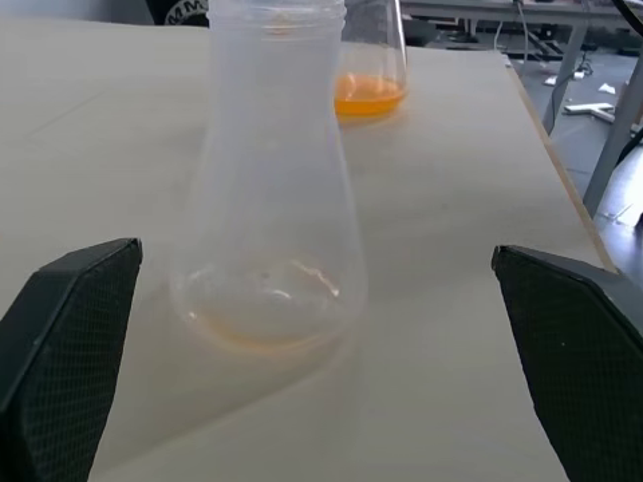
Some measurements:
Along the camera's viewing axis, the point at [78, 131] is 39.3 cm out.
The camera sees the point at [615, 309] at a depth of 7.1 cm.
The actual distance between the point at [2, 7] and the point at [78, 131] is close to 58.1 cm.
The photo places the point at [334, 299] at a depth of 23.1 cm.
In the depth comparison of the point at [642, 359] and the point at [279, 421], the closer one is the point at [642, 359].
